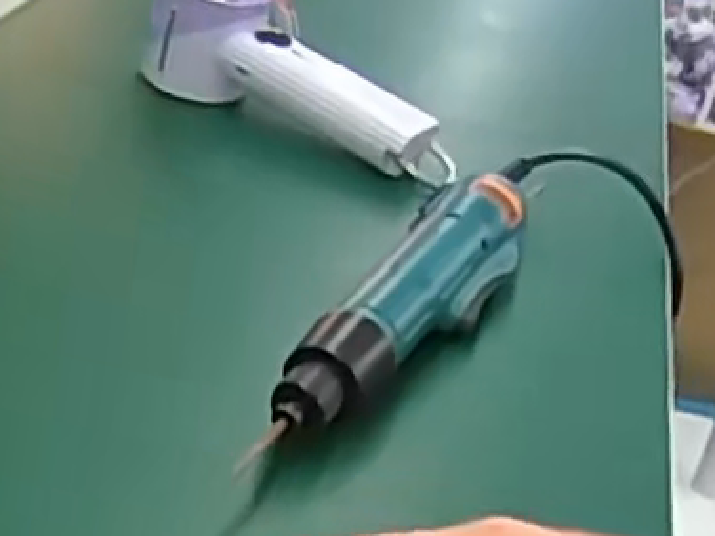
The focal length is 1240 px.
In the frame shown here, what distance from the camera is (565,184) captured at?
608 millimetres

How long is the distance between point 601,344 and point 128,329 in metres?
0.244

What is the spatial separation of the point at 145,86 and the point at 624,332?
0.935 ft

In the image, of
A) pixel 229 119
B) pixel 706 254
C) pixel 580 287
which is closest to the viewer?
pixel 580 287

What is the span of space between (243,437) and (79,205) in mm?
163

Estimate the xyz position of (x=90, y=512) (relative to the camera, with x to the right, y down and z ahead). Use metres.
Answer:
(-0.152, 0.140, 0.690)

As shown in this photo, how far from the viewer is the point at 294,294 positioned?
2.127 feet

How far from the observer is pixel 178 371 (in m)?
0.667

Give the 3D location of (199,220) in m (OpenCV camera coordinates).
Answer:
(-0.080, -0.024, 0.625)

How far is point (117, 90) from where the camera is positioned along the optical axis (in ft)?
2.219

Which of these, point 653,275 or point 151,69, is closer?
point 653,275

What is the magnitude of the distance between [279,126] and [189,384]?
0.484 ft

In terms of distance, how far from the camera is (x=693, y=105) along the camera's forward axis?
1.854 meters

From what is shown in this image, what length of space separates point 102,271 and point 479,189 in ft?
0.682

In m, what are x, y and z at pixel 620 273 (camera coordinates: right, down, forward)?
(0.124, 0.003, 0.608)

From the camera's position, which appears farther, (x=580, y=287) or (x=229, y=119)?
(x=229, y=119)

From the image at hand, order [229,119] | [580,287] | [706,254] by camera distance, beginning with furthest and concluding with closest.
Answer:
[706,254] > [229,119] > [580,287]

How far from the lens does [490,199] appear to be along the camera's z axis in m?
0.550

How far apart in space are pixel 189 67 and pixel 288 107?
60mm

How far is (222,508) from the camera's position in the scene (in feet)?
2.295

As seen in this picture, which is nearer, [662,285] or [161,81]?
[662,285]

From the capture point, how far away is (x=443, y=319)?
0.494 metres

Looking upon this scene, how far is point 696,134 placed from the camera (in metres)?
1.669
